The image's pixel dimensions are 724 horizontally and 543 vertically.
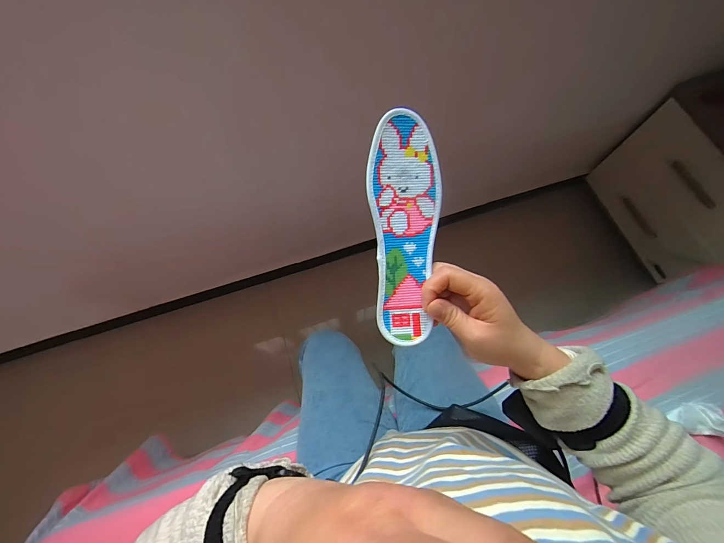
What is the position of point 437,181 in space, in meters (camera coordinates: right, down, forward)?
(0.074, -0.088, 0.310)

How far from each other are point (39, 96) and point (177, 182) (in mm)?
323

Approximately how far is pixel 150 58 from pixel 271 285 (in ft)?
2.402

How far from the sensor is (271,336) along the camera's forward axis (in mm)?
1241

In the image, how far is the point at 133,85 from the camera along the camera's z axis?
2.544 feet

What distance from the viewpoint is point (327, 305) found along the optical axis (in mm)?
1194

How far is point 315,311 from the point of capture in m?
1.210

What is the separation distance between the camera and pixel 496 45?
134.2 centimetres

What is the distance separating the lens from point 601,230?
1.272 m

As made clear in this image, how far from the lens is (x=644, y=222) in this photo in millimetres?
1077

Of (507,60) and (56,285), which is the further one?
(507,60)

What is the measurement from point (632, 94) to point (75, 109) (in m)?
1.561

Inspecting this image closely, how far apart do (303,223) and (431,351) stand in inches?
28.09

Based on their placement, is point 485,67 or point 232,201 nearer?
point 232,201

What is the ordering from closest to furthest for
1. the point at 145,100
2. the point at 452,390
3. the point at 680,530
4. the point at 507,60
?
the point at 680,530
the point at 452,390
the point at 145,100
the point at 507,60

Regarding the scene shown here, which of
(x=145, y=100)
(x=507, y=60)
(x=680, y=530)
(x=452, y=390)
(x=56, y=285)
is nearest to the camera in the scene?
(x=680, y=530)

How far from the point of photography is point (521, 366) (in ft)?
0.986

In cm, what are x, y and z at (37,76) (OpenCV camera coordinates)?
(-67.2, -40.4, 65.4)

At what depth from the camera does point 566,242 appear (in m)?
1.459

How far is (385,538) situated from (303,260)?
109.9 centimetres

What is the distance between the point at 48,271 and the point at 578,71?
6.047 feet

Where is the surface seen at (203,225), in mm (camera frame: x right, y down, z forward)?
(-525, -151, 1044)
